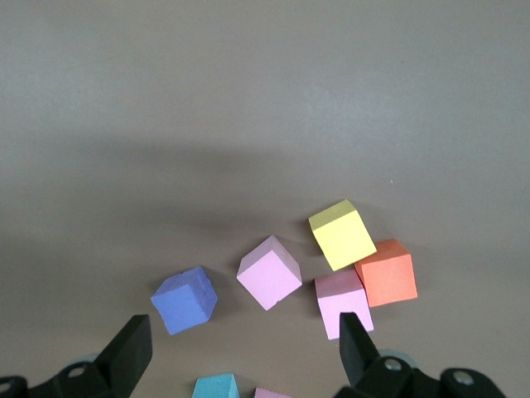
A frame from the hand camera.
- Using column numbers that increase to the right, is the column of the red block at <385, 273> the bigger number compared with the purple block at <185, 300>?
- yes
- Would 'it's to the left of the purple block at <185, 300>' be a correct hint for locating the red block at <385, 273> in this photo?
- no
